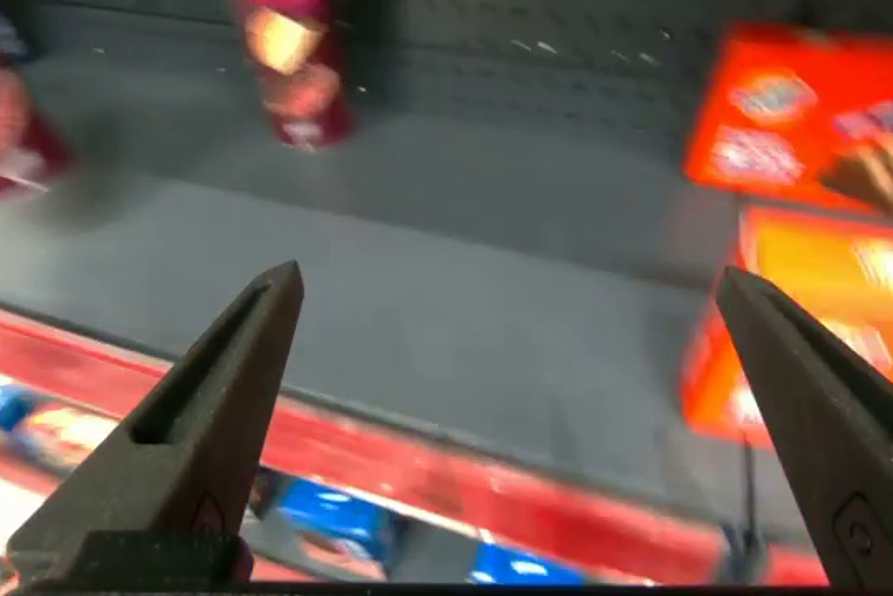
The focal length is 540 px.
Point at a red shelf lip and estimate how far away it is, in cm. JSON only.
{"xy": [604, 535], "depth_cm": 24.8}
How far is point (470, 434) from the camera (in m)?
0.265
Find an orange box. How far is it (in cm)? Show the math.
Position in the image: (854, 121)
Edges: (841, 207), (864, 37)
Apparent span = sqrt((864 - 841)^2 + (207 - 37)^2) = 172 px
Physical span: about 10.7 cm
Distance from the camera = focal length * physical span / apparent span = 540 * 10.7 / 172 = 33.6 cm
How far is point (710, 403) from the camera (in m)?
0.247
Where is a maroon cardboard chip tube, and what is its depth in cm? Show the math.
Position in the image: (291, 43)
Edges: (259, 77), (340, 59)
Apparent span = sqrt((340 - 259)^2 + (77 - 59)^2) = 83 px
Physical span: about 6.2 cm
Distance from the camera = focal length * physical span / apparent span = 540 * 6.2 / 83 = 40.3 cm
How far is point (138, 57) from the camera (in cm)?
53.4
